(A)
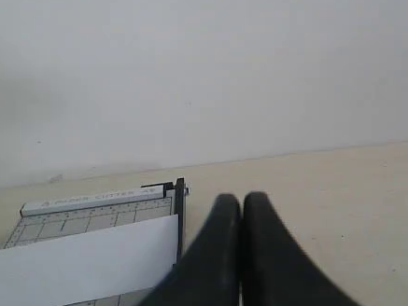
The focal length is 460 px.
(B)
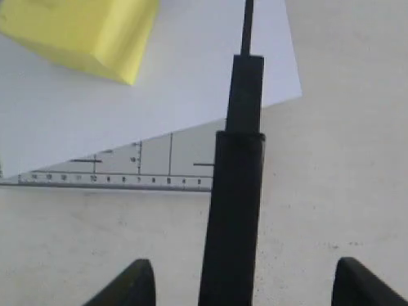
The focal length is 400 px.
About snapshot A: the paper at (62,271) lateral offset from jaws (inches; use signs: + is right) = -6.4
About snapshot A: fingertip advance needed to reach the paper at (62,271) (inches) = 9.8
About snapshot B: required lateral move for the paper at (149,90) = left
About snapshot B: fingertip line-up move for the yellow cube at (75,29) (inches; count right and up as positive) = -3.4, 2.8
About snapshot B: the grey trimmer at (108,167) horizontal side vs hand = left
